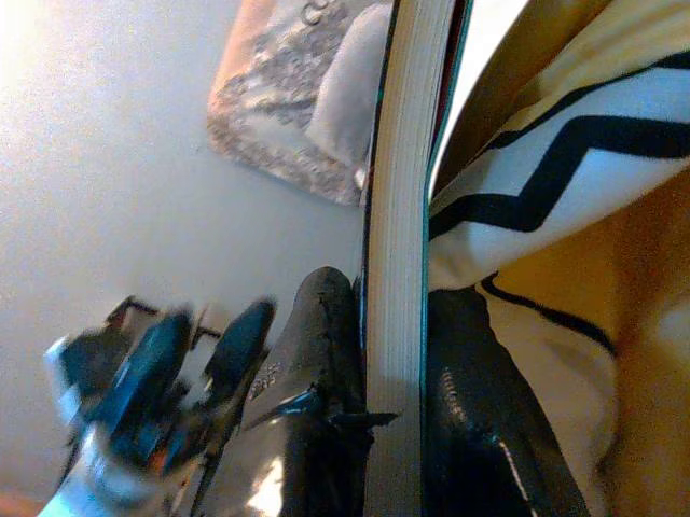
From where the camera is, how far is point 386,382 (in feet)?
0.218

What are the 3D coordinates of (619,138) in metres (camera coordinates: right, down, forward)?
(0.044, -0.019, 0.070)

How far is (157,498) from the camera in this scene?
262mm

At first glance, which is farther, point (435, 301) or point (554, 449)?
point (435, 301)

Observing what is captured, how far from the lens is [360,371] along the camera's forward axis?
0.067 meters

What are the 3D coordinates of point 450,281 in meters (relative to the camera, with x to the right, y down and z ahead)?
(0.020, 0.005, 0.081)

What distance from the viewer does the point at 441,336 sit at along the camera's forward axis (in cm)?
7.0

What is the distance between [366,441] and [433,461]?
10 mm

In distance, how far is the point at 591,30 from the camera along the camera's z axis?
88 mm

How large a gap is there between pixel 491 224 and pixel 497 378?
0.029 m

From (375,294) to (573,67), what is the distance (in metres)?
0.061

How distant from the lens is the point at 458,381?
62 mm

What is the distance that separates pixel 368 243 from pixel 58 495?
0.954ft

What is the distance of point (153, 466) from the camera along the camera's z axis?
0.262 m

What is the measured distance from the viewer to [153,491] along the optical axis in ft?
0.845

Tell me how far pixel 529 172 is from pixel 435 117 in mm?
21

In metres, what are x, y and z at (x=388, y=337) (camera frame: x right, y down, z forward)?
(0.007, 0.013, 0.067)

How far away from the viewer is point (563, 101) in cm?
7.9

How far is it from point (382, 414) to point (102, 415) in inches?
9.96

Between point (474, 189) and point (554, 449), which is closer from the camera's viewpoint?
point (554, 449)
